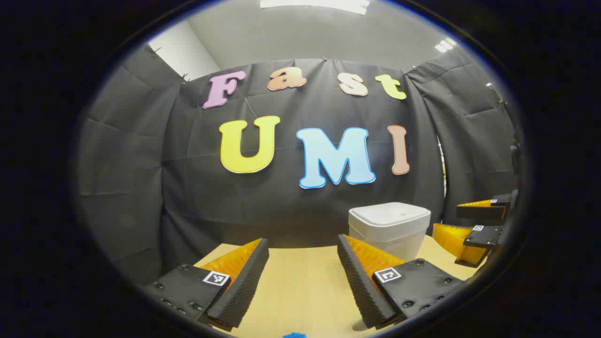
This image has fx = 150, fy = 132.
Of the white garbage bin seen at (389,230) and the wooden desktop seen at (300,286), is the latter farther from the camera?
Yes
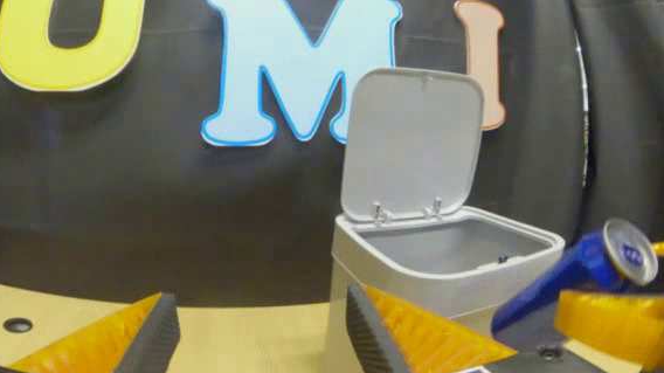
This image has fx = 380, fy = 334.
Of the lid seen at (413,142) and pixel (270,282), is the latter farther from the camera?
Yes
